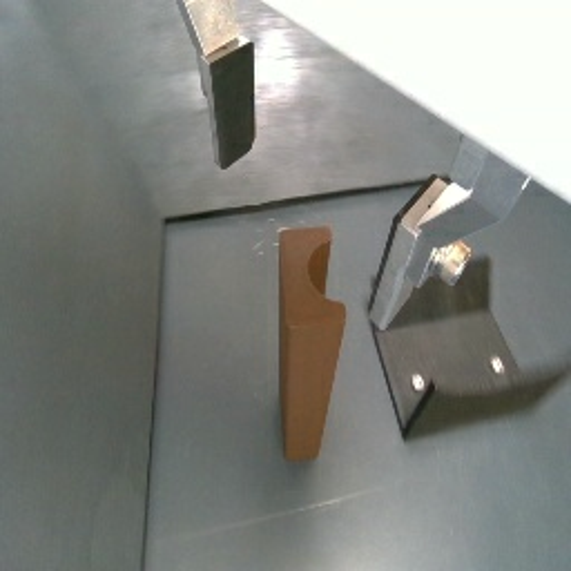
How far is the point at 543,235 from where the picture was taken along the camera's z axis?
397 millimetres

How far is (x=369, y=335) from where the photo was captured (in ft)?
1.103

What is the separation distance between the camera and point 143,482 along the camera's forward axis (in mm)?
265

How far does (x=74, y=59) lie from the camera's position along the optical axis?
0.372 meters

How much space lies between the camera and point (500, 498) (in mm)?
268

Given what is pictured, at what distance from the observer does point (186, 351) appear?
1.078 feet

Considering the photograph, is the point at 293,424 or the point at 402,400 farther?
the point at 402,400

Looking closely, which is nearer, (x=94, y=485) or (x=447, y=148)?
(x=94, y=485)

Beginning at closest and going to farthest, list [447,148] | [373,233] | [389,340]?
[389,340], [373,233], [447,148]

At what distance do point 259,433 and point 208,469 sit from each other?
0.046 m

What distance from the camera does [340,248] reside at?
38.8 centimetres

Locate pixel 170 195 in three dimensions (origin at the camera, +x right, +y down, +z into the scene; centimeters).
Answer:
(-12.3, -7.9, 39.5)

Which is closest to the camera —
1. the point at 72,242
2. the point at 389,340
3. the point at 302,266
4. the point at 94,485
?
the point at 302,266

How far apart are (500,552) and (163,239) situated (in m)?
0.373

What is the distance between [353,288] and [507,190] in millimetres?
281

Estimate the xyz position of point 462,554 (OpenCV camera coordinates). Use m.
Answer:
(0.134, 0.145, 0.251)

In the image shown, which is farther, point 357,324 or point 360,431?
point 357,324

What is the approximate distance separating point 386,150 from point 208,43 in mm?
343

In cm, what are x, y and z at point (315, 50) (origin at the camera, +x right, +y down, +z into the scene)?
(4.2, -20.5, 40.0)

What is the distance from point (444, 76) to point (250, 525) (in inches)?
10.17

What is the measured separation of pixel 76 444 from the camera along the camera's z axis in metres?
0.237

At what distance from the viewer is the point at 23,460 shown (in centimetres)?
21.1

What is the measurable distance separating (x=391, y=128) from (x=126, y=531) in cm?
40.5
